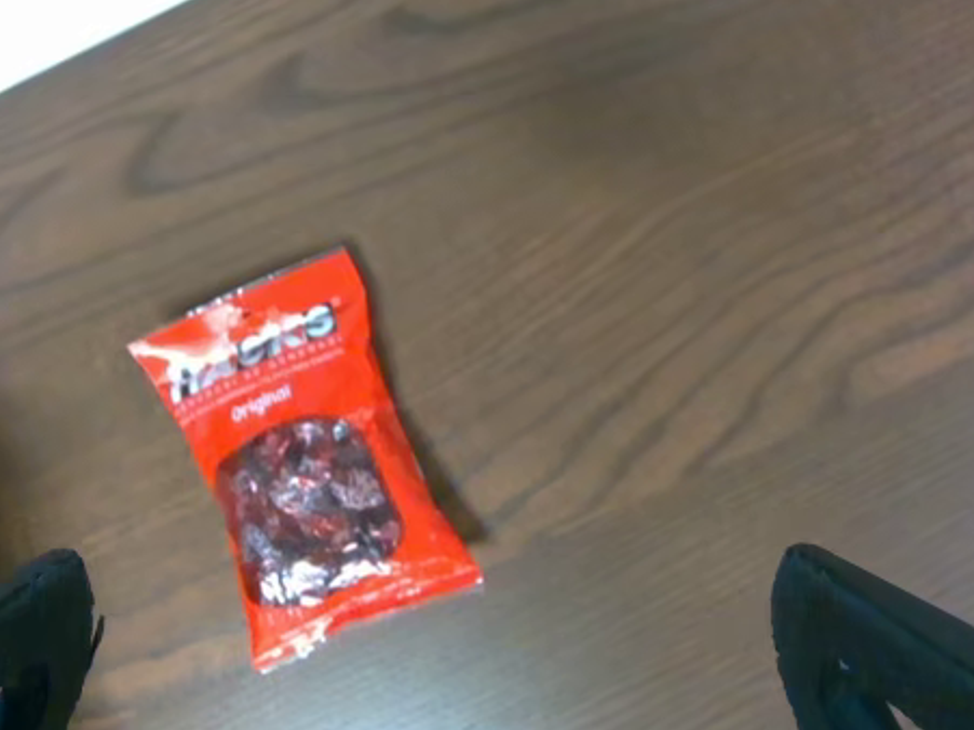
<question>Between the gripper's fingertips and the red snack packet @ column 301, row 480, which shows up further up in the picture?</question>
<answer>the red snack packet @ column 301, row 480</answer>
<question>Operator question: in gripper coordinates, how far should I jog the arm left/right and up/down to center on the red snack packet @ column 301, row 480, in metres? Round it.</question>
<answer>0.05 to the left, then 0.11 down</answer>
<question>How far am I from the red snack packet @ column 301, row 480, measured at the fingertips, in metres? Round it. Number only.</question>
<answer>0.23</answer>
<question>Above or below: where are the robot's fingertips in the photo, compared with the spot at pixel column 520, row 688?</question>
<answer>above</answer>
